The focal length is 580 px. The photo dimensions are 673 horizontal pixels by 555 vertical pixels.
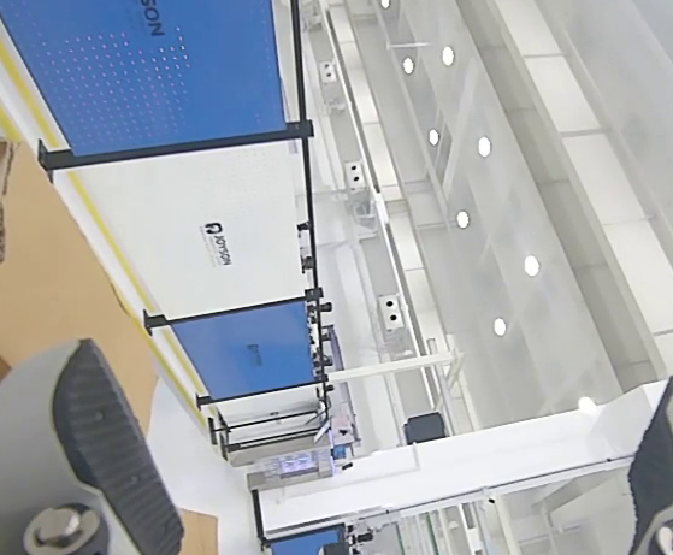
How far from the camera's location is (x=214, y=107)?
2.564m

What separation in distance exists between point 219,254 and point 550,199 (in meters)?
4.603

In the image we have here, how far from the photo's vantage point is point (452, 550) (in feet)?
22.468

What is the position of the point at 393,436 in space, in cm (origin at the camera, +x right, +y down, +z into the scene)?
(68.4, 191.1, 675.6)

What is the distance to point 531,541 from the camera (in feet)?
21.539

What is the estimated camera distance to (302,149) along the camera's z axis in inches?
111.42

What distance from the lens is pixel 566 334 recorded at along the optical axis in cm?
629.3

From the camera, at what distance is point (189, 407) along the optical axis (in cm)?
440.7

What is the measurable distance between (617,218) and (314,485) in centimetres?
405.7

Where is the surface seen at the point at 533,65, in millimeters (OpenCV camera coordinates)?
(2195, -2356, 6559)

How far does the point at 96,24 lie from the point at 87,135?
1.691ft

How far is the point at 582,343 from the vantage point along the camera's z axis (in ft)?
20.029

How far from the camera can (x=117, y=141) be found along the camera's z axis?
2.633 metres

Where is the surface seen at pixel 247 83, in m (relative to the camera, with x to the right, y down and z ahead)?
(-0.358, -0.784, 2.496)

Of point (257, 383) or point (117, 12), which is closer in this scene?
point (117, 12)

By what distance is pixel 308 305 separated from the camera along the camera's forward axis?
3.854 meters

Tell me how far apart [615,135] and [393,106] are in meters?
3.535

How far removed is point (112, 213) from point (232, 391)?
2.115m

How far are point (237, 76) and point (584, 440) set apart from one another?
16.058 feet
